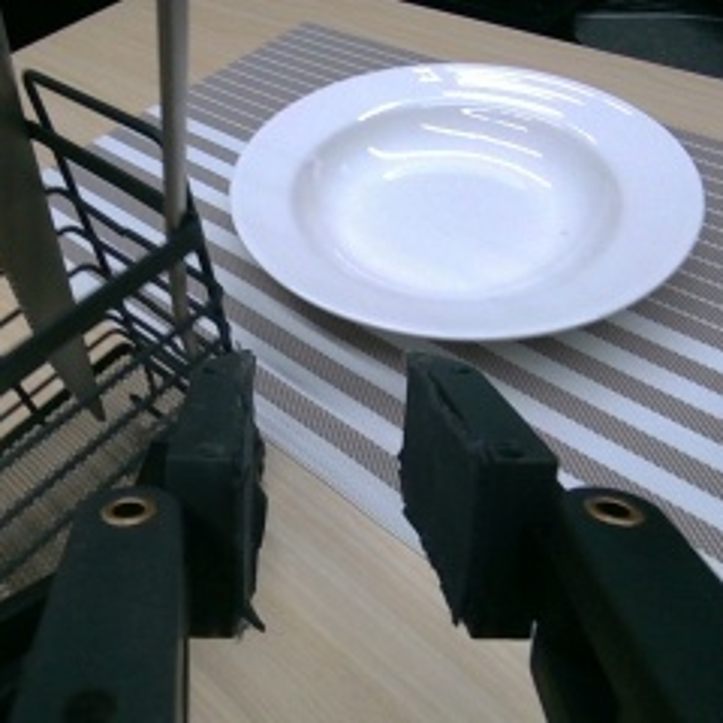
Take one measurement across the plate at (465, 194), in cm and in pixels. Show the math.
Real size: about 20.4 cm
Edges: (230, 203), (703, 203)
Apparent size = 703 - 230 = 473 px
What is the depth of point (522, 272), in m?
0.29
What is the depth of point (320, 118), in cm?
35.6
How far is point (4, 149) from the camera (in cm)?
18.2
